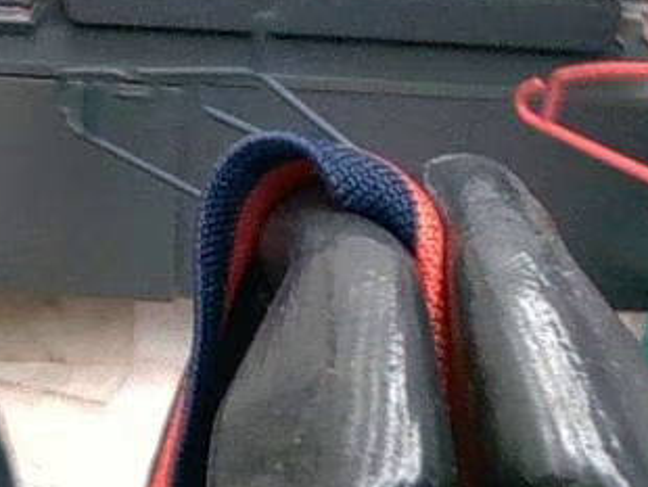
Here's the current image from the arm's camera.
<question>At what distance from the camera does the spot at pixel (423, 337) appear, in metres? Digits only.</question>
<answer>0.063</answer>
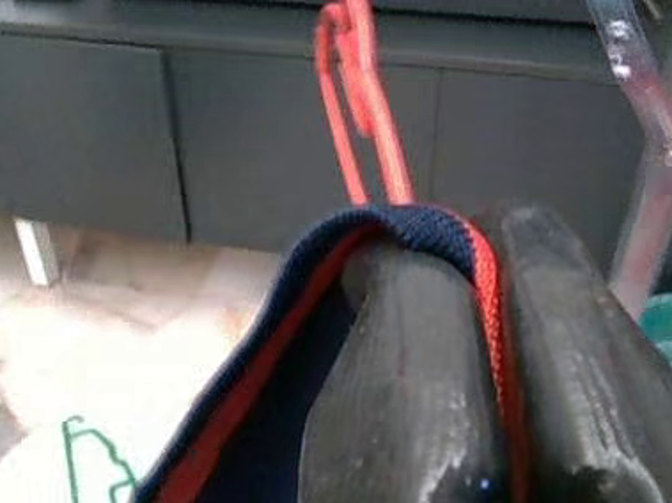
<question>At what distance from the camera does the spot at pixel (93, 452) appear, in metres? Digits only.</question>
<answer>1.051</answer>
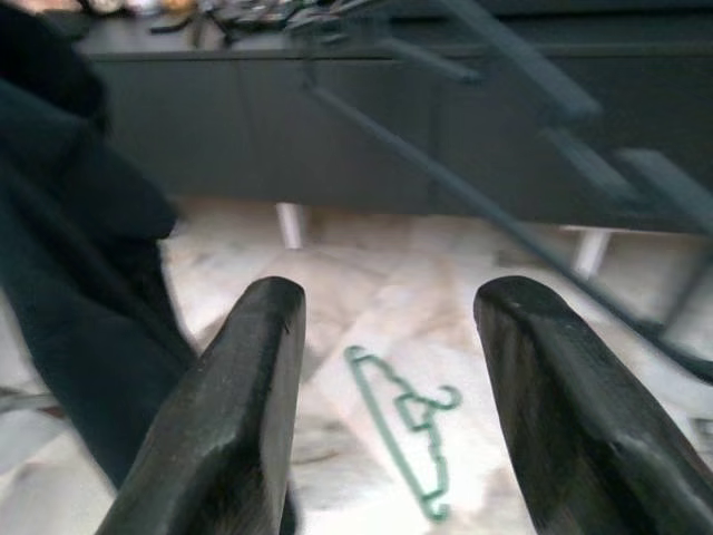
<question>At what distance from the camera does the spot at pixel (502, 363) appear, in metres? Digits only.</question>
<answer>0.088</answer>
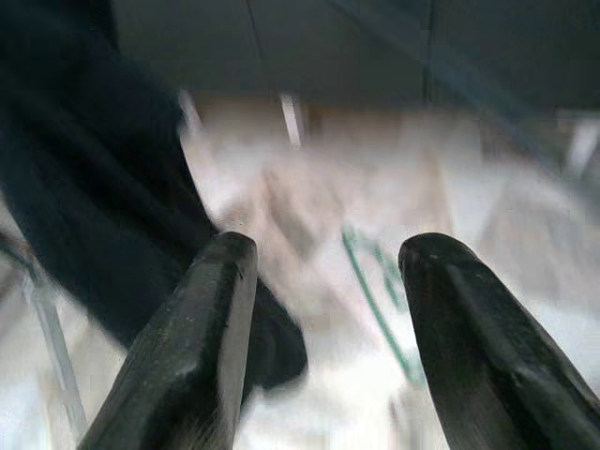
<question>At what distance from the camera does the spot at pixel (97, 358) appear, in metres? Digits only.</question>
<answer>0.837</answer>
